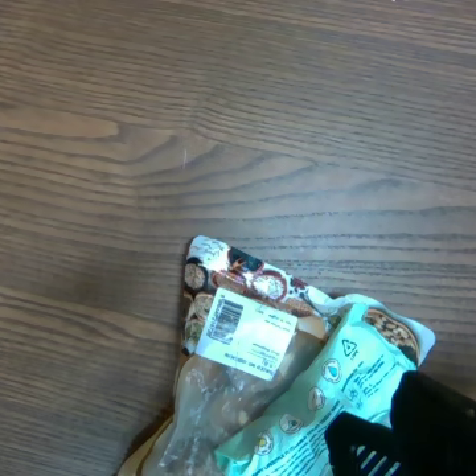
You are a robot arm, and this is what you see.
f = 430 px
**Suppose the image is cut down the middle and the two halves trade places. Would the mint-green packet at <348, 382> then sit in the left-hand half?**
yes

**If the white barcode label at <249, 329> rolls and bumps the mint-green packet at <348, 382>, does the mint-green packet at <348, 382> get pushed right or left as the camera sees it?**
right

